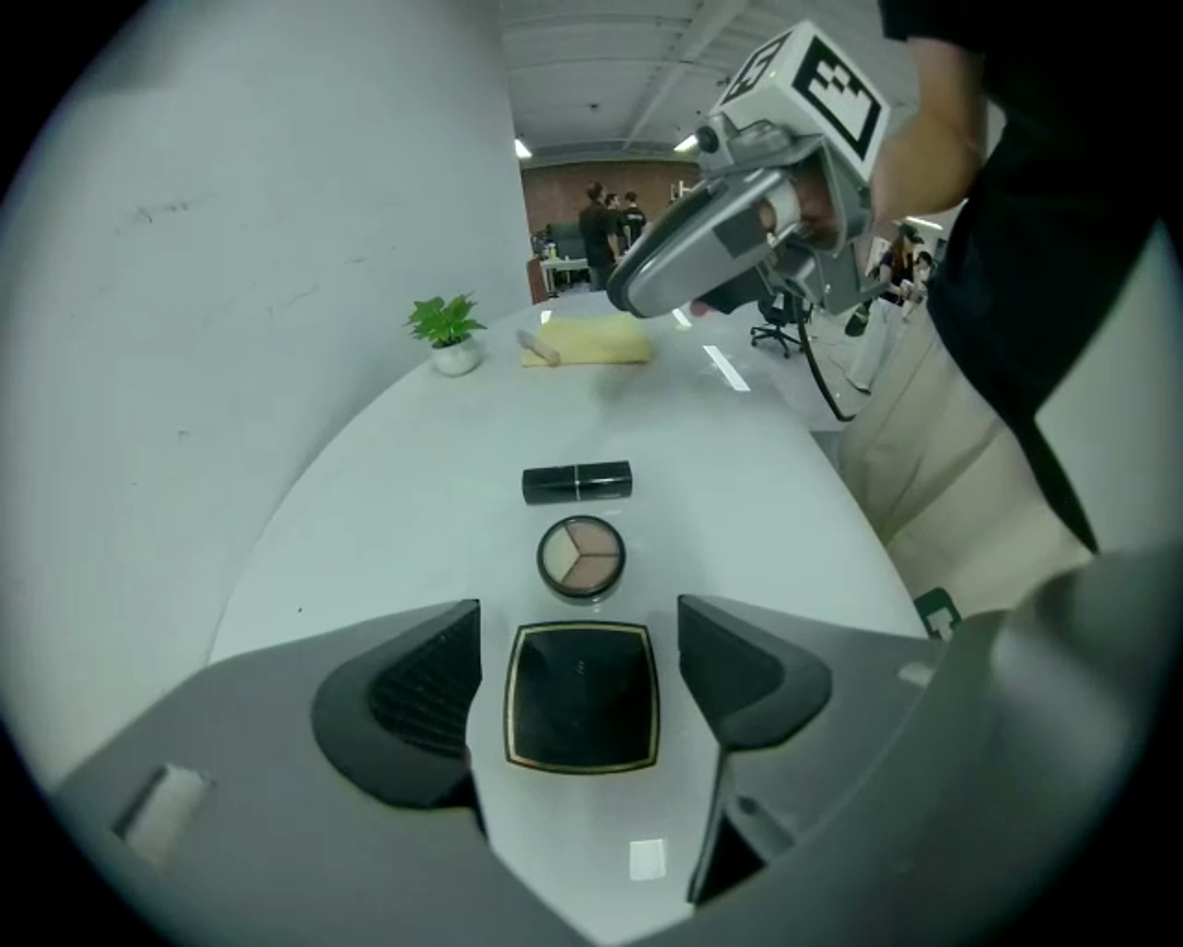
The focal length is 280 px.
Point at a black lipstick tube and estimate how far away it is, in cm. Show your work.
Position in the image: (577, 483)
Edge pixels: (521, 487), (630, 479)
Size in the image = √((630 − 521)² + (487 − 479)²) = 109 px
True size ≈ 7.2 cm
Depth = focal length × true size ÷ size in the image = 280 × 7.2 ÷ 109 = 18.5 cm
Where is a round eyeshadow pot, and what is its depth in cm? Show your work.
Position in the image: (583, 557)
Edge pixels: (538, 557), (623, 557)
Size in the image = 623 − 538 = 85 px
True size ≈ 4.7 cm
Depth = focal length × true size ÷ size in the image = 280 × 4.7 ÷ 85 = 15.5 cm
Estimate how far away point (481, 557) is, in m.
0.17
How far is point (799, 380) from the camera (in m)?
2.05
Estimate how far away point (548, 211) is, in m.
4.10
